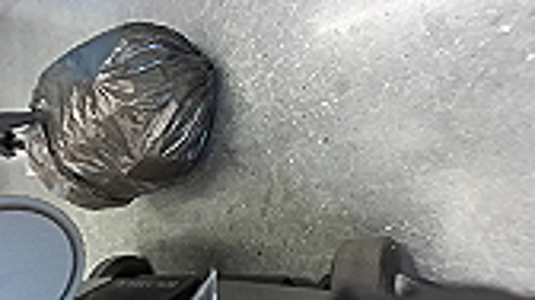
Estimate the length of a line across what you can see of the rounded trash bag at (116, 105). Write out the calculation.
Actual span ≈ 24.3 cm
Endpoints: (85, 42), (158, 188)
Apparent span = √((158 − 85)² + (188 − 42)²) = 163 px
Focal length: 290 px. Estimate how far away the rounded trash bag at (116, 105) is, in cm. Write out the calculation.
Distance from the camera = focal length × actual span ÷ apparent span = 290 × 24.3 ÷ 163 = 43.2 cm
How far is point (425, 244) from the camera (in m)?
0.359
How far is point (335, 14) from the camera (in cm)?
39.6
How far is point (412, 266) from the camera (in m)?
0.331
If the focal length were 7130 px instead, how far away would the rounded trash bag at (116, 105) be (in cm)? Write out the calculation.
Distance from the camera = focal length × actual span ÷ apparent span = 7130 × 24.3 ÷ 163 = 1062.9 cm
